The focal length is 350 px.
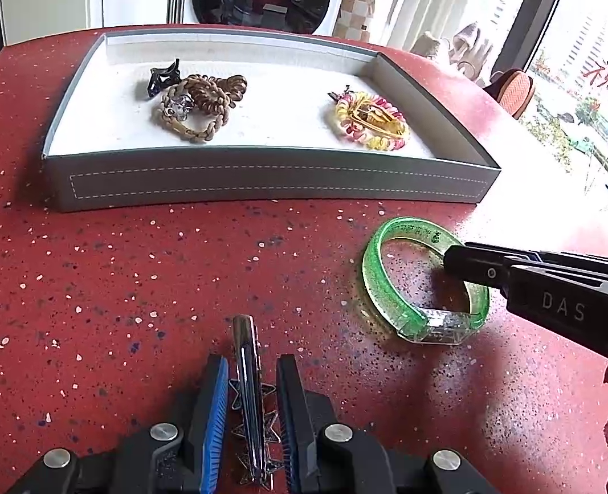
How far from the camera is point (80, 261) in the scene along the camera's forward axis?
5.40 inches

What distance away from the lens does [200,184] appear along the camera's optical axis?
0.550 ft

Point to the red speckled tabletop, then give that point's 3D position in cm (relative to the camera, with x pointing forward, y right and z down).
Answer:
(21, 284), at (12.0, -12.6, 1.5)

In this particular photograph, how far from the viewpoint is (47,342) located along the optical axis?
0.359 feet

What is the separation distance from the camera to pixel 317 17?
114.3 centimetres

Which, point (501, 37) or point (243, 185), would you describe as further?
point (501, 37)

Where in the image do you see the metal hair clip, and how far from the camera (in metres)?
(249, 387), 0.110 metres

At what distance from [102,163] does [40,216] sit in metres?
0.052

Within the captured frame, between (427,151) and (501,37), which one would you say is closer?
(427,151)

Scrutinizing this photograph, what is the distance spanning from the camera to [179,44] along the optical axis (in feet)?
0.913

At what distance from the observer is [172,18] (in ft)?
2.731

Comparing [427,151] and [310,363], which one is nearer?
[310,363]

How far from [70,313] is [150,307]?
35mm

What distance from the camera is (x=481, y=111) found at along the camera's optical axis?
43.9 centimetres

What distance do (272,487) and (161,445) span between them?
2.28 inches

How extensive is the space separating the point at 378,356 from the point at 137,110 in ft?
0.725

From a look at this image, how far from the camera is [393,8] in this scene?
4.292ft

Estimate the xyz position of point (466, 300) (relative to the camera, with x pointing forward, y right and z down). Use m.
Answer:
(0.186, 0.095, 0.029)

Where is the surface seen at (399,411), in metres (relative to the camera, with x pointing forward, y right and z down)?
(0.134, 0.042, 0.068)
